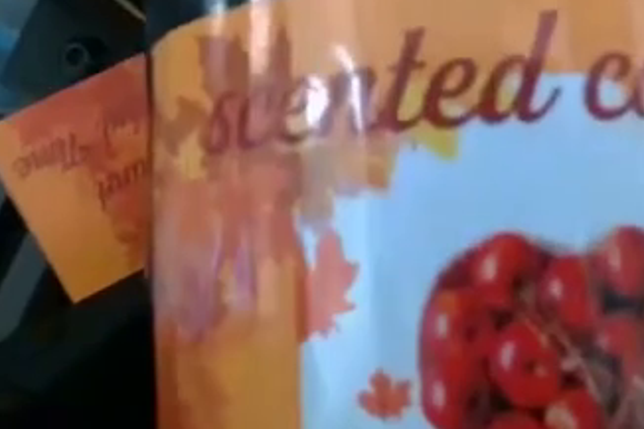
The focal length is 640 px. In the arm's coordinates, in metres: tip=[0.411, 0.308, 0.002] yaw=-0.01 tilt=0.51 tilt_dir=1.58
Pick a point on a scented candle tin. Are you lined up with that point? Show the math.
Scented candle tin: at (479, 180)
Going straight down, the gripper lands at: (458, 264)
Error right in the picture ≈ -0.003 m
Error up in the picture ≈ 0.009 m
Picture right, in the arm's axes = (cos(yaw), sin(yaw)) = (cos(-0.01), sin(-0.01)) = (1.000, -0.010)
Picture up, in the arm's axes = (-sin(yaw), cos(yaw)) = (0.010, 1.000)
Move = error right × picture right + error up × picture up = -0.003 × (1.000, -0.010) + 0.009 × (0.010, 1.000) = (-0.003, 0.009) m
New position = tip + move = (0.411, 0.308) + (-0.003, 0.009) = (0.408, 0.317) m
Distance to move = √((-0.003)² + 0.009²) = 0.009 m
Lined up (within 0.02 m)? 0.009 < 0.02, so yes
